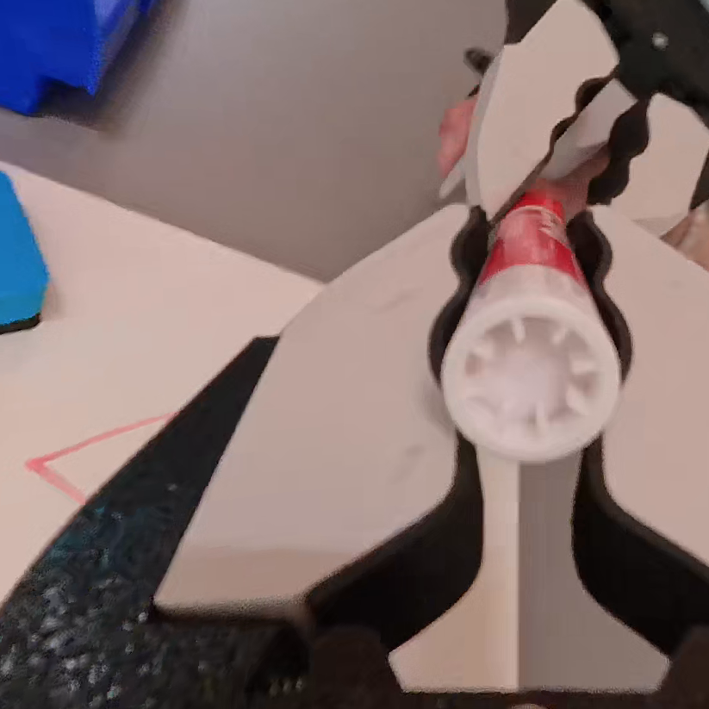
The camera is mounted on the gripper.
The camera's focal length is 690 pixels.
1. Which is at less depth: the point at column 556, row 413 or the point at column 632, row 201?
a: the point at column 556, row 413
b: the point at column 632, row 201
a
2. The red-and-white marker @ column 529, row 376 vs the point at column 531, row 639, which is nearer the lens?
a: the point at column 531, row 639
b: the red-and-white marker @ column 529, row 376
b
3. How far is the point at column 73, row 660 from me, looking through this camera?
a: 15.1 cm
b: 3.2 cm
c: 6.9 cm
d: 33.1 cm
c
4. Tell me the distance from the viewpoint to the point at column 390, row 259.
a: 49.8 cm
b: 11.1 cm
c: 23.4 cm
b
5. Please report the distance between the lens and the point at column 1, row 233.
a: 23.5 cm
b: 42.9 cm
a
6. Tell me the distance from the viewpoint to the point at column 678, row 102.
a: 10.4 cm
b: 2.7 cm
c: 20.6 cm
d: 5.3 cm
c
